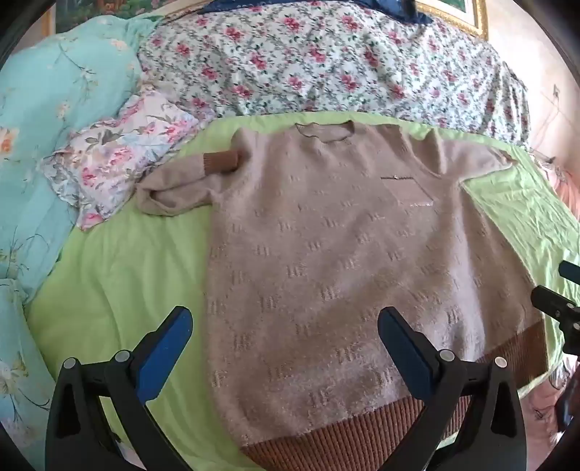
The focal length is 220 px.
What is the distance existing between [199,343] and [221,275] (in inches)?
3.40

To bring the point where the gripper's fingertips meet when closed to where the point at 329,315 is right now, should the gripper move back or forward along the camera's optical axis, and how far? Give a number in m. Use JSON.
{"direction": "forward", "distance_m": 0.087}

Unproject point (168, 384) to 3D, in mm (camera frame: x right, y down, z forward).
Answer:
(-123, 148, 176)

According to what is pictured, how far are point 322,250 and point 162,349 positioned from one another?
9.01 inches

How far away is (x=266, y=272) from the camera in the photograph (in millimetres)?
260

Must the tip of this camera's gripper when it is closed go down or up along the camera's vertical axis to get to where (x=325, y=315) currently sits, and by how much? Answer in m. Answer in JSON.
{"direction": "down", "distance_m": 0.039}

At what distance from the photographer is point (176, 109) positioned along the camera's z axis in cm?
46.7

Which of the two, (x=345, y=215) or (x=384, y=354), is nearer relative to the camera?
(x=384, y=354)

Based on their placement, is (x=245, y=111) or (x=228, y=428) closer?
(x=228, y=428)

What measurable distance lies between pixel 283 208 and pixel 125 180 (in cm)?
35.5

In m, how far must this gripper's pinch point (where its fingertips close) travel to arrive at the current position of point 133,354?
0.089

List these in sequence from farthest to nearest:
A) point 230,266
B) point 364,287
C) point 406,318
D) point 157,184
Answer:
point 157,184, point 230,266, point 364,287, point 406,318

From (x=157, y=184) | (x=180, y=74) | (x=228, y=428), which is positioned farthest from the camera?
(x=180, y=74)

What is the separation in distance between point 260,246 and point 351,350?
16.7cm

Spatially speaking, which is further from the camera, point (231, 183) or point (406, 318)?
point (231, 183)

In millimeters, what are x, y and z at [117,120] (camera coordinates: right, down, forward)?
(-420, -308, 377)

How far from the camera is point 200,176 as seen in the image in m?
0.388

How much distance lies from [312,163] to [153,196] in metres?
0.312

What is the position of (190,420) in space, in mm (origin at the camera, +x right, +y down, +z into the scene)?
(-93, 174, 154)

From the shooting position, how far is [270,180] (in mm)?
375

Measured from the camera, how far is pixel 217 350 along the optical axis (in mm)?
201

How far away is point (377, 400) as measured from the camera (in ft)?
0.511

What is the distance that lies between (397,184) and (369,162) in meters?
0.077

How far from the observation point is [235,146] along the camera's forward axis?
0.396 m

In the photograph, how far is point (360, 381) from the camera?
0.170 metres

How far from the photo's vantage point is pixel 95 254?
292 millimetres

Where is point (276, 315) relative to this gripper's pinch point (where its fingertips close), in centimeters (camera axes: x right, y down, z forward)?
(-1.0, 3.9, 9.4)
